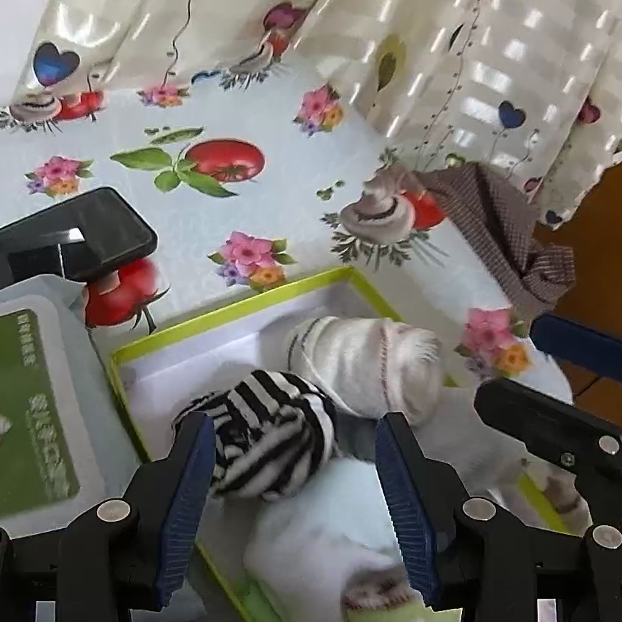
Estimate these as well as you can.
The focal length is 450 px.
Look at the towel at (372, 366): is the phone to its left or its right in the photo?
left
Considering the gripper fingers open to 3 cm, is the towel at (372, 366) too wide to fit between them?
yes
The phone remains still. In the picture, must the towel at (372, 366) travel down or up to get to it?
up
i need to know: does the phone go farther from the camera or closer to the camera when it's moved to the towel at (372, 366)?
closer
